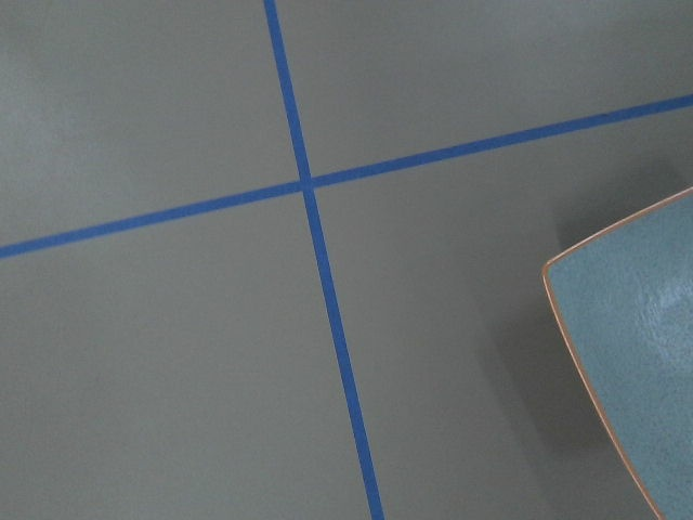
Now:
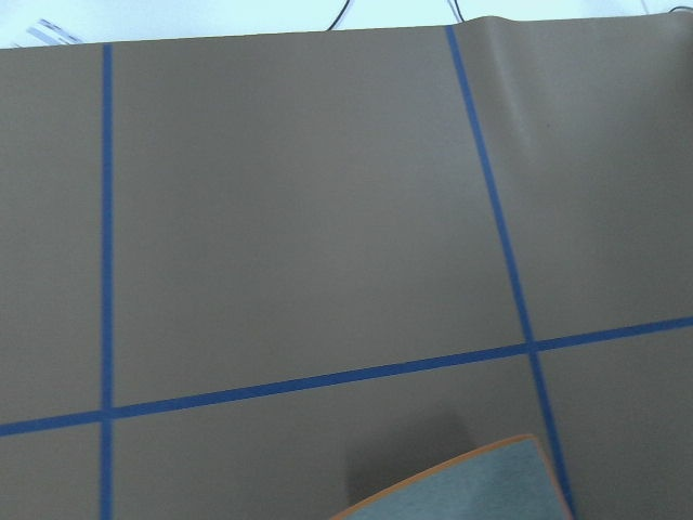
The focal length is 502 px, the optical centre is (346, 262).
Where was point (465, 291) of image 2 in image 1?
[672, 30]
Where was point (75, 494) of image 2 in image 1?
[291, 258]
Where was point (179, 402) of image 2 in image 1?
[375, 168]
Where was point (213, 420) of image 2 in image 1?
[412, 183]
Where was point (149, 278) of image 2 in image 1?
[325, 47]
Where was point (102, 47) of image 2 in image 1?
out of view
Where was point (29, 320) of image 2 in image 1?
[215, 99]
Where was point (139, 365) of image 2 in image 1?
[329, 135]
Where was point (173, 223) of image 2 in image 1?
out of view
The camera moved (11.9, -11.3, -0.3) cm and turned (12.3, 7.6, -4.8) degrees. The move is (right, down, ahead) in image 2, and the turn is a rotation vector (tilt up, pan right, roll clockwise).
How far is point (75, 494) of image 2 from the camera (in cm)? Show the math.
Match in image 1: (291, 258)
Lens distortion: small
With the camera's turn undone = (291, 258) rotated by (-12.3, -7.6, 4.8) degrees = (216, 361)
Disparity in x = 216 − 75 = 141 px
Pixels from centre = 216 − 346 = -130 px
Depth = (focal length × move right − pixels from centre × move ahead) ÷ disparity = (502 × 11.9 − (-130) × (-0.3)) ÷ 141 = (5973.8 − 39) ÷ 141 = 5934.8 ÷ 141 = 42.1 cm
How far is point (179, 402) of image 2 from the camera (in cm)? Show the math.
Match in image 1: (375, 168)
Lens distortion: small
With the camera's turn undone = (375, 168) rotated by (-12.3, -7.6, 4.8) degrees = (311, 277)
Disparity in x = 311 − 179 = 132 px
Pixels from centre = 311 − 346 = -35 px
Depth = (focal length × move right − pixels from centre × move ahead) ÷ disparity = (502 × 11.9 − (-35) × (-0.3)) ÷ 132 = (5973.8 − 10.5) ÷ 132 = 5963.3 ÷ 132 = 45.2 cm
